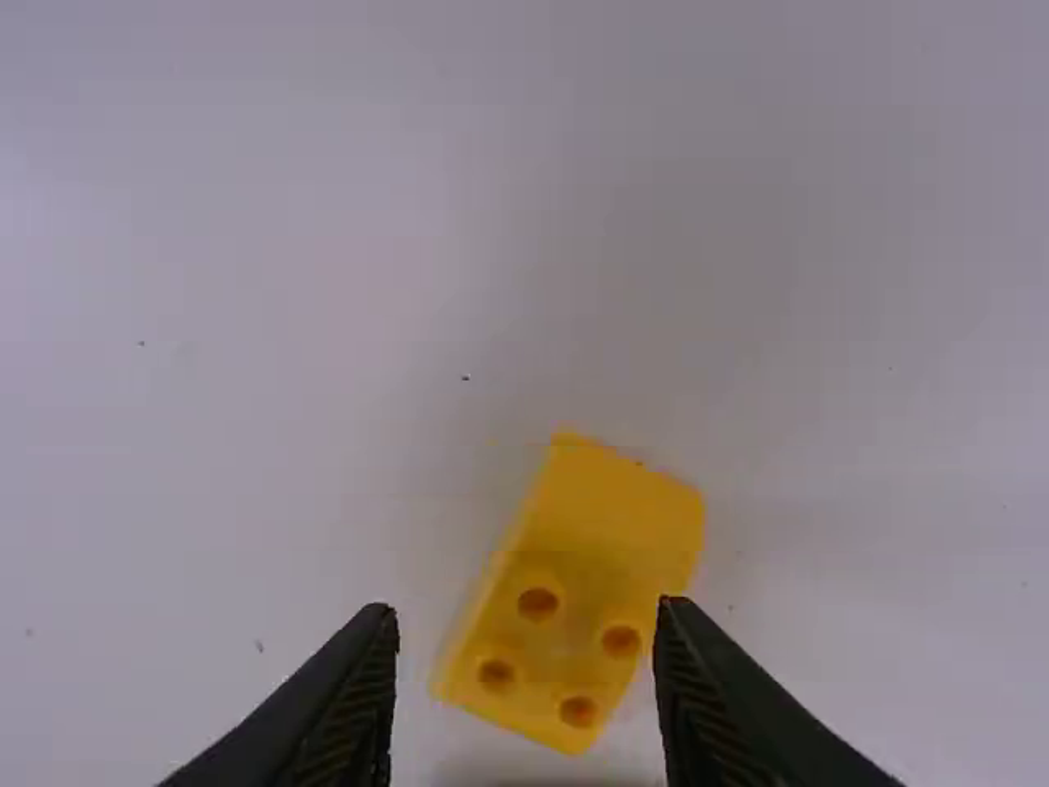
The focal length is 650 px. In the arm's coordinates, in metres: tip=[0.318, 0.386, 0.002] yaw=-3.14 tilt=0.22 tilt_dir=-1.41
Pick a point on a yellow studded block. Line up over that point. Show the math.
Yellow studded block: pixel (569, 597)
Going straight down, the gripper lands at: (534, 579)
Gap right in the picture ≈ 0.007 m
Gap up in the picture ≈ -0.003 m
Picture right, in the arm's axes = (cos(yaw), sin(yaw)) = (cos(-3.14), sin(-3.14)) = (-1.000, -0.002)
Picture up, in the arm's axes = (-sin(yaw), cos(yaw)) = (0.002, -1.000)
Move = gap right * picture right + gap up * picture up = 0.007 * (-1.000, -0.002) + (-0.003) * (0.002, -1.000) = (-0.007, 0.003) m
Target = tip + move = (0.318, 0.386) + (-0.007, 0.003) = (0.311, 0.389) m
Length of the move = sqrt((-0.007)^2 + 0.003^2) = 0.008 m
Lined up to begin with (within 0.02 m)? 0.008 < 0.02, so yes
